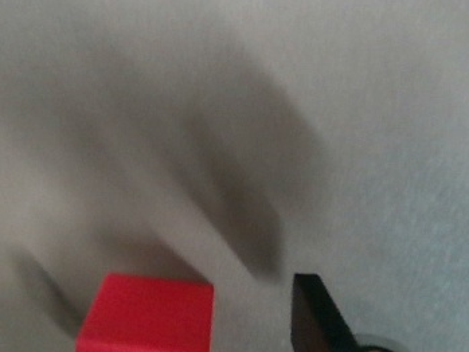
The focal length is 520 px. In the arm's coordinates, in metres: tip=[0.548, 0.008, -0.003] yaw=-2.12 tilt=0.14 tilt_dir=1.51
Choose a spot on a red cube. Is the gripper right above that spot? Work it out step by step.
Red cube: pixel (145, 347)
Spot straight below the gripper: (143, 307)
Gap right in the picture ≈ 0.009 m
Gap up in the picture ≈ 0.015 m (measured in the arm's xy plane; from this camera angle, the point appears below the landing spot)
Picture right, in the arm's axes = (cos(yaw), sin(yaw)) = (cos(-2.12), sin(-2.12)) = (-0.522, -0.853)
Picture up, in the arm's axes = (-sin(yaw), cos(yaw)) = (0.853, -0.522)
Move = gap right × picture right + gap up × picture up = 0.009 × (-0.522, -0.853) + 0.015 × (0.853, -0.522) = (0.008, -0.016) m
New position = tip + move = (0.548, 0.008) + (0.008, -0.016) = (0.556, -0.008) m
Length of the move = √(0.008² + (-0.016)²) = 0.018 m
Lined up (within 0.02 m)? 0.018 < 0.02, so yes
